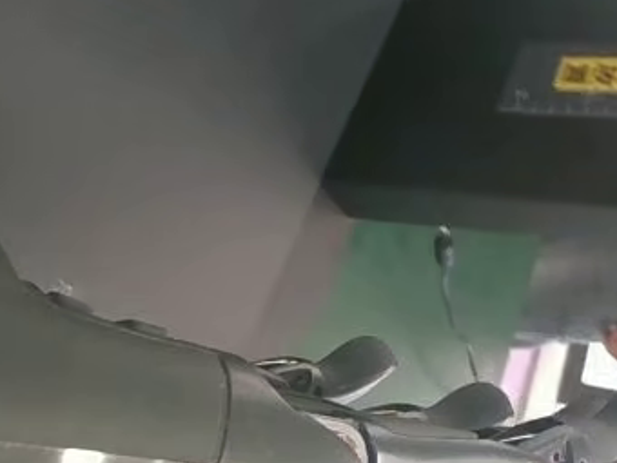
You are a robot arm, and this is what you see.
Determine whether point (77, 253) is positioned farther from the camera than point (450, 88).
Nope.
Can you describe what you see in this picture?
Grey robotic hand parts run along the bottom of the view, with a large dark box-like object, a green surface and a thin cable beyond them.
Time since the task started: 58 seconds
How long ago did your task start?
Your task started 58 seconds ago.
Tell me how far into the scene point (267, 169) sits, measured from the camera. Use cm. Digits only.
34.4
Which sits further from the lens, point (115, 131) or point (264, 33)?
point (264, 33)
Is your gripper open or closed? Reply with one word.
Open
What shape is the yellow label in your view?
Roughly rectangular
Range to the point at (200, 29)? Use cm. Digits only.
30.7
